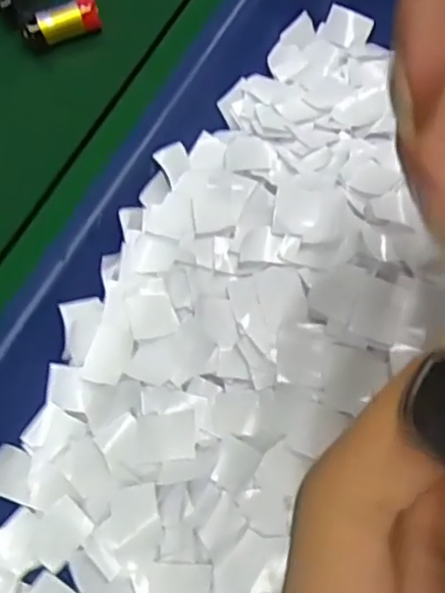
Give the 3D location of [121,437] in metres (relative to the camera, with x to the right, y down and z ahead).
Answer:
(-0.033, 0.047, 0.226)

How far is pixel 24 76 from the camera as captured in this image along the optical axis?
0.31 metres

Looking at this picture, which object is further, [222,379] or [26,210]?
[26,210]

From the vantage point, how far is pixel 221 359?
8.72 inches

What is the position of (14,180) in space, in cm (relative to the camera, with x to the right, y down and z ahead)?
(-9.4, -5.3, 30.2)

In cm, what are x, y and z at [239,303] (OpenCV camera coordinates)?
(0.6, 0.2, 22.3)

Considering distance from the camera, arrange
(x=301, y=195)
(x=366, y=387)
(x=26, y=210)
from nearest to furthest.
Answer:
(x=366, y=387), (x=301, y=195), (x=26, y=210)

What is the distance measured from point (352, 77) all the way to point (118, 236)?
4.81 inches

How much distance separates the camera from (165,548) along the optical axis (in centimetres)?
21.2

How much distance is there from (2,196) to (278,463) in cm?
17.7

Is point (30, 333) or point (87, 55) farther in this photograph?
point (87, 55)

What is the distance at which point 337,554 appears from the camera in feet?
0.34

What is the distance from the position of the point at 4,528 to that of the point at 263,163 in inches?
6.04

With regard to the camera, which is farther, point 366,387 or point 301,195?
point 301,195

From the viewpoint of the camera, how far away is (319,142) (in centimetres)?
25.5

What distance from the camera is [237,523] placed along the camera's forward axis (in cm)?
20.8

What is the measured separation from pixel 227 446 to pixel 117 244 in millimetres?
80

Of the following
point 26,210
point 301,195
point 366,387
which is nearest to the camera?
point 366,387

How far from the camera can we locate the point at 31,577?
0.22 meters

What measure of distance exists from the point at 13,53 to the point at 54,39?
0.02m

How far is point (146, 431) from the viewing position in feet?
0.74

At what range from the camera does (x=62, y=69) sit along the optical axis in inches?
12.52

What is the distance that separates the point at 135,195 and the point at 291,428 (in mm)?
100
